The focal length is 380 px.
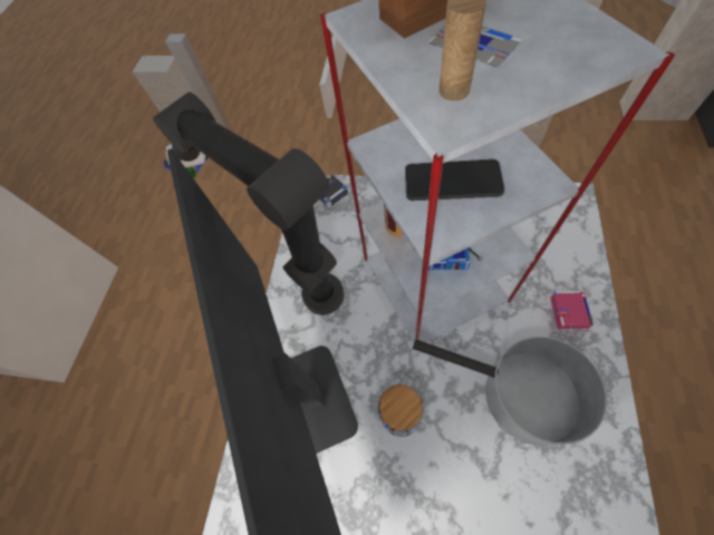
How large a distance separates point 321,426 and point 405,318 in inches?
12.32

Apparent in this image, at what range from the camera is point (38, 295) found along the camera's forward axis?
1782mm

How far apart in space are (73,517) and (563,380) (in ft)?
6.811

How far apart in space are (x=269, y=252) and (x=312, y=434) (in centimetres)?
149.8

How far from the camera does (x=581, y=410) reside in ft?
2.560

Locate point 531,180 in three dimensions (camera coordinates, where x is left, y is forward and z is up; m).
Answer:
(-0.264, 0.569, 0.132)

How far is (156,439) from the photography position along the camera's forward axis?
1.770 m

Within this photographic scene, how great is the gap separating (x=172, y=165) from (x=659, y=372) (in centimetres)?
206.6

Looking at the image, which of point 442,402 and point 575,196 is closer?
point 575,196

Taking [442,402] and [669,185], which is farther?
[669,185]

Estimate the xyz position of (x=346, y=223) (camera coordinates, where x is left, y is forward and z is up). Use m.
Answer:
(0.031, 1.084, 0.127)

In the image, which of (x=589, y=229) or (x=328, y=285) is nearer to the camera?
(x=328, y=285)

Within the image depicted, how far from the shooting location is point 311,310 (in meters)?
0.943

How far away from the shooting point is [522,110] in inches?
14.00

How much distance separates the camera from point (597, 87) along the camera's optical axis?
361 millimetres

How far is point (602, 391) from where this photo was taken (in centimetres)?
71.0

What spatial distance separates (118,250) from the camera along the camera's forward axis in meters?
2.314
